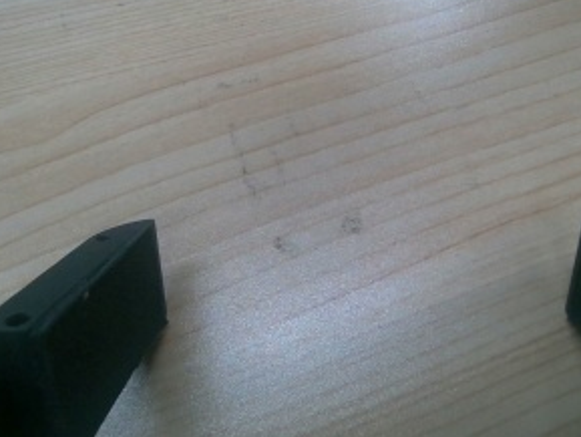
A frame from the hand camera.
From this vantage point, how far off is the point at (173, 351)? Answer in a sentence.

The range from the camera to the point at (173, 351) is 10.0 centimetres.

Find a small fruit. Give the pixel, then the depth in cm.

I can't find the small fruit in this picture.

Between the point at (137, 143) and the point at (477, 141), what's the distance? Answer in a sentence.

In the real scene, the point at (137, 143) and the point at (477, 141) are separated by 9.4 centimetres, point to point.

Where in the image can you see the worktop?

(316, 91)

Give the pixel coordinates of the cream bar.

The camera can't see the cream bar from here.

